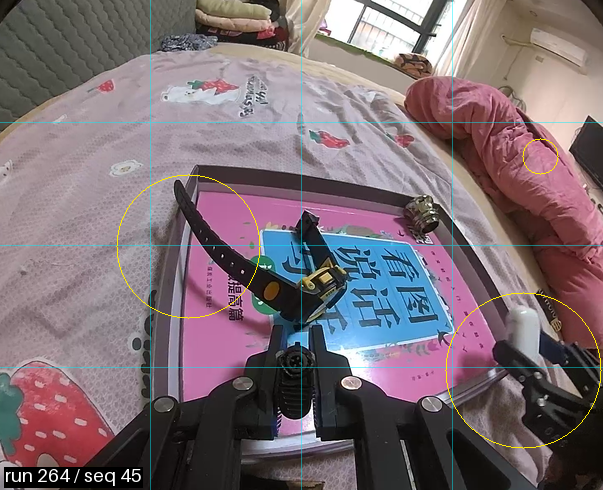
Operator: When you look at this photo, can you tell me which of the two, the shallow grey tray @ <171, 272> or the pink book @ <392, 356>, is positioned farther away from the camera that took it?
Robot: The pink book is the farther one.
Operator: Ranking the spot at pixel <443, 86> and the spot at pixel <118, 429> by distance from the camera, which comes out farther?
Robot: I'd go with the spot at pixel <443, 86>.
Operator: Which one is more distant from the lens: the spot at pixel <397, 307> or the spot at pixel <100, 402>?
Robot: That would be the spot at pixel <397, 307>.
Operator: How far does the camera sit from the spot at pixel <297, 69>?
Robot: Looks like 72.1 centimetres.
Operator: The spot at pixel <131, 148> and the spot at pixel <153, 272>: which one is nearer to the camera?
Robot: The spot at pixel <153, 272> sits closer.
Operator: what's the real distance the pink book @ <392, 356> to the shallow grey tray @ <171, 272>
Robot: They're about 16.2 centimetres apart.
